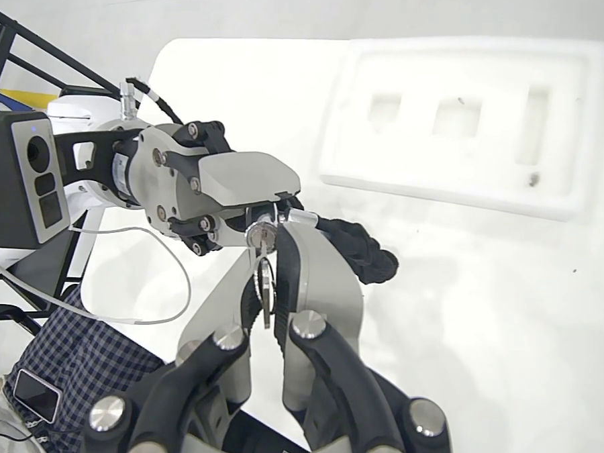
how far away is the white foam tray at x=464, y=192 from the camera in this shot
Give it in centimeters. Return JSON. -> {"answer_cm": 37.7}
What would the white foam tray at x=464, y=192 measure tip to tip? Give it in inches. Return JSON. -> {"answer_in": 12.4}
